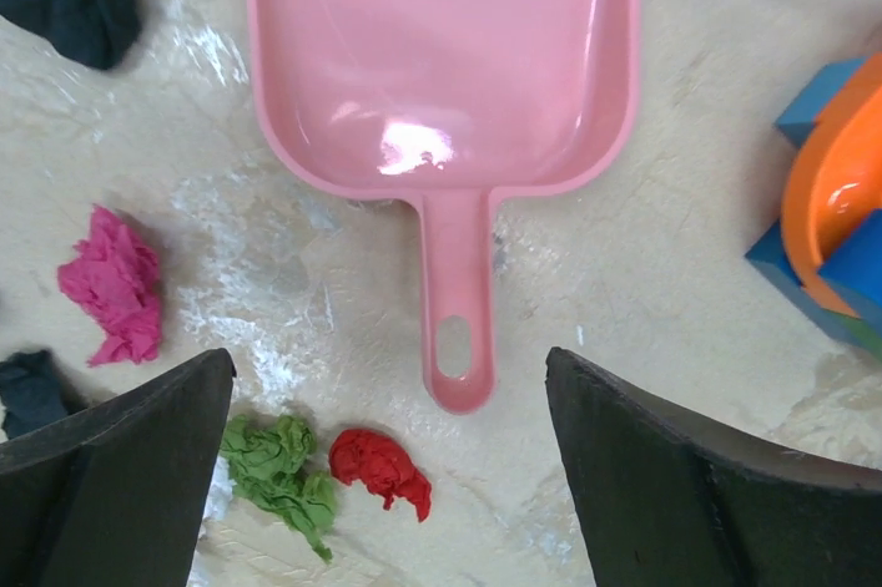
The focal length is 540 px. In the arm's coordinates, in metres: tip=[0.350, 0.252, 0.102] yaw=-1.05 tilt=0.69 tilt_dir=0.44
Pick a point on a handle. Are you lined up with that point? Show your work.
Handle: pixel (453, 212)
Going straight down, the gripper lands at: (372, 329)
Offset right in the image ≈ 0.030 m
Offset up in the image ≈ 0.050 m
Image right, in the arm's axes = (cos(yaw), sin(yaw)) = (cos(-1.05), sin(-1.05)) = (0.498, -0.867)
Image up, in the arm's axes = (-sin(yaw), cos(yaw)) = (0.867, 0.498)
Move = offset right × image right + offset up × image up = 0.030 × (0.498, -0.867) + 0.050 × (0.867, 0.498) = (0.058, -0.001) m
New position = tip + move = (0.350, 0.252) + (0.058, -0.001) = (0.408, 0.251) m
Length of the move = √(0.058² + (-0.001)²) = 0.058 m
Lined up (within 0.02 m)? 0.058 ≥ 0.02, so no
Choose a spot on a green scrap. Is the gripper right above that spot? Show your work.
Green scrap: pixel (266, 453)
Going straight down, the gripper lands at: (372, 329)
Offset right in the image ≈ -0.045 m
Offset up in the image ≈ -0.050 m
Image right, in the arm's axes = (cos(yaw), sin(yaw)) = (cos(-1.05), sin(-1.05)) = (0.498, -0.867)
Image up, in the arm's axes = (-sin(yaw), cos(yaw)) = (0.867, 0.498)
Move = offset right × image right + offset up × image up = -0.045 × (0.498, -0.867) + (-0.050) × (0.867, 0.498) = (-0.066, 0.014) m
New position = tip + move = (0.350, 0.252) + (-0.066, 0.014) = (0.284, 0.266) m
Length of the move = √((-0.066)² + 0.014²) = 0.067 m
Lined up (within 0.02 m)? 0.067 ≥ 0.02, so no
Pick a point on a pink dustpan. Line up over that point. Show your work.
Pink dustpan: pixel (445, 97)
Going straight down, the gripper lands at: (372, 329)
Offset right in the image ≈ 0.030 m
Offset up in the image ≈ 0.096 m
Image right, in the arm's axes = (cos(yaw), sin(yaw)) = (cos(-1.05), sin(-1.05)) = (0.498, -0.867)
Image up, in the arm's axes = (-sin(yaw), cos(yaw)) = (0.867, 0.498)
Move = offset right × image right + offset up × image up = 0.030 × (0.498, -0.867) + 0.096 × (0.867, 0.498) = (0.098, 0.022) m
New position = tip + move = (0.350, 0.252) + (0.098, 0.022) = (0.448, 0.274) m
Length of the move = √(0.098² + 0.022²) = 0.100 m
Lined up already (within 0.02 m)? 0.100 ≥ 0.02, so no
